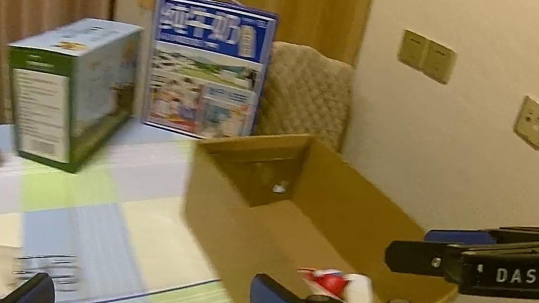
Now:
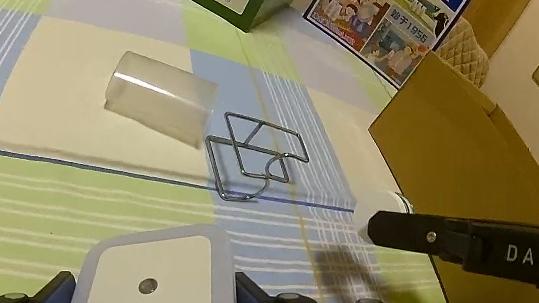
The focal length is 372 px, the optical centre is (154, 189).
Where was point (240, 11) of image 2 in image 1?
[63, 160]
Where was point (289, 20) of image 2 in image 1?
[126, 134]
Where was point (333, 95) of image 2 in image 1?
[149, 198]
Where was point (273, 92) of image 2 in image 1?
[85, 223]
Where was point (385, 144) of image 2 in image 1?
[190, 224]
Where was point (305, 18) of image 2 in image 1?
[144, 123]
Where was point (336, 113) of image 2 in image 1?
[146, 215]
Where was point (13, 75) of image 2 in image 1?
out of view
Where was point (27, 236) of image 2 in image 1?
out of view
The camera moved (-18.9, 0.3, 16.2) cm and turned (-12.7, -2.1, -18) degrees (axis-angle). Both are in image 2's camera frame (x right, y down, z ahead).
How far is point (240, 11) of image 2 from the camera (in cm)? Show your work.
Same point in image 1: (63, 160)
Lens distortion: too large to triangulate
Estimated depth ~ 41.0 cm
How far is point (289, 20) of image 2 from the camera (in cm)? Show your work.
Same point in image 1: (126, 134)
Lens distortion: too large to triangulate
Estimated depth ~ 52.8 cm
